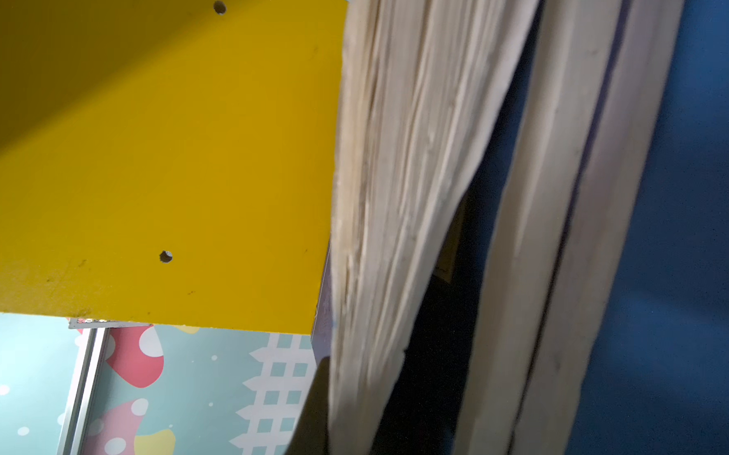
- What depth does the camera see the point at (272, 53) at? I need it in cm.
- 15.6 centimeters
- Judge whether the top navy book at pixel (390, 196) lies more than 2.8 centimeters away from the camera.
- yes
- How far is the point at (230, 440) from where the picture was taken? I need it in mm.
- 582 millimeters
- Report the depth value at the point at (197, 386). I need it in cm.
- 54.1 centimeters
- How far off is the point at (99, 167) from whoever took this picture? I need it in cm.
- 13.0 centimeters
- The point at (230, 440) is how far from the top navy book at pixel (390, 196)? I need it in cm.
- 73.4 centimeters
